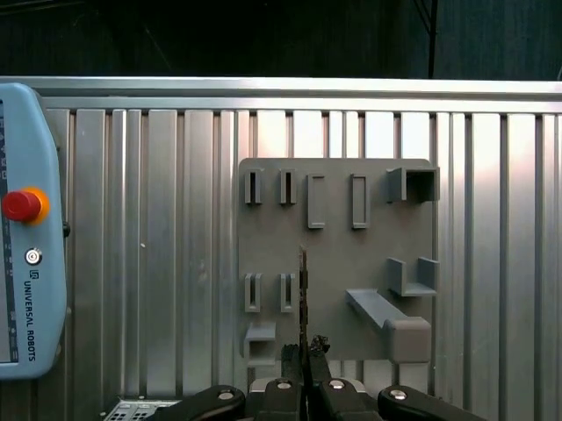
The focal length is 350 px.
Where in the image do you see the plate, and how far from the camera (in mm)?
[338,246], 372 mm

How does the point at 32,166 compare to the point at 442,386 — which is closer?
the point at 32,166

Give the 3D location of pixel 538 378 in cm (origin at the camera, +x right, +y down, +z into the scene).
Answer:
(28.7, 18.1, 38.2)

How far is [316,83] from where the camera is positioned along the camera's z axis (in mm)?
379

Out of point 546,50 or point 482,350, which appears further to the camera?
point 546,50

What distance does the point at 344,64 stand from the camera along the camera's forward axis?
118.0 centimetres

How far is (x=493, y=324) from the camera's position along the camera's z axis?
38.1 cm

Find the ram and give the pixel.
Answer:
(304,289)

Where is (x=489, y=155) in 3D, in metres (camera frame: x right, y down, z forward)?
(0.233, -0.066, 0.383)

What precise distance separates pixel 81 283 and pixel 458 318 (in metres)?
0.416

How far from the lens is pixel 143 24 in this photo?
116.1cm

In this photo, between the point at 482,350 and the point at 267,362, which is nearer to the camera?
the point at 267,362

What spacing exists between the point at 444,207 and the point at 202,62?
1.033m

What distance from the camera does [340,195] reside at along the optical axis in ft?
1.220

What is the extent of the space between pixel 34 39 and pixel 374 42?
3.731 feet

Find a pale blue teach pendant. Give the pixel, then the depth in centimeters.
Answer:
[26,263], 33.6 centimeters

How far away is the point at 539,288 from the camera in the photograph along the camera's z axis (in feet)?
1.256

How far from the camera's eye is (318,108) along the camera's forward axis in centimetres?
37.9

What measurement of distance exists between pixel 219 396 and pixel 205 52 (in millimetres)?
1244

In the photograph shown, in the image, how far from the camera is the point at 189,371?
0.377m
